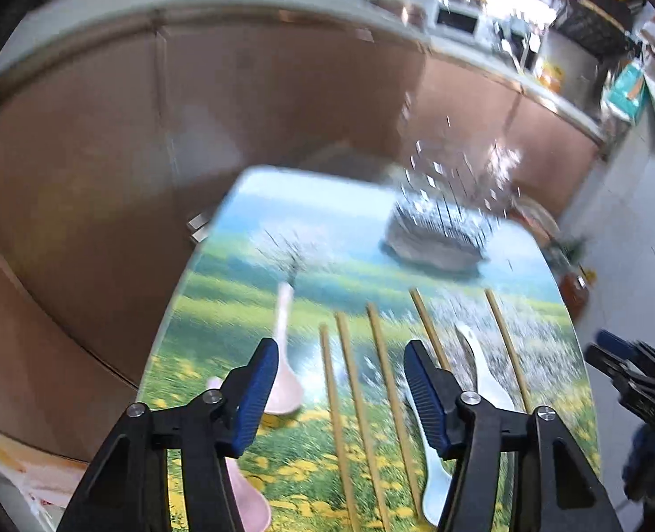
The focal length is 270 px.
Operator: Work out how far the spot at pixel column 399, row 40 is from the camera's viewpoint. Use a full sentence.
Robot: The spot at pixel column 399, row 40 is at a depth of 639 millimeters.
Operator: Compute the depth of the spot at pixel column 323, row 472 in camera coordinates. Use a full sentence.
Robot: The estimated depth of the spot at pixel column 323, row 472 from the camera is 189 millimeters.
Operator: Report the depth value at the spot at pixel column 195, row 195. Use a full sentence.
Robot: The spot at pixel column 195, row 195 appears at a camera distance of 399 millimeters.
Operator: Which is at a greater distance from the camera, the spot at pixel column 343, row 275 or the spot at pixel column 377, row 224? Use a full sentence.
Robot: Depth comparison of the spot at pixel column 343, row 275 and the spot at pixel column 377, row 224: the farther is the spot at pixel column 377, row 224.
Operator: Find the depth of the spot at pixel column 378, row 448. Use a full sentence.
Robot: Along the camera's viewing axis, the spot at pixel column 378, row 448 is 208 millimeters out.
Operator: I'm checking: the spot at pixel column 434, row 402 further than 100 millimeters from the camera? Write 1 for yes and 0 for no.
Robot: 0
Operator: how far between the spot at pixel column 378, row 448 and the spot at pixel column 434, row 402
Use a full sentence.
Robot: The spot at pixel column 378, row 448 and the spot at pixel column 434, row 402 are 182 millimeters apart.
Operator: Please compute the straight-line distance between the spot at pixel column 377, row 224 and the spot at pixel column 399, row 40. Use a full sentence.
Robot: Between the spot at pixel column 377, row 224 and the spot at pixel column 399, row 40, the distance is 724 millimeters.
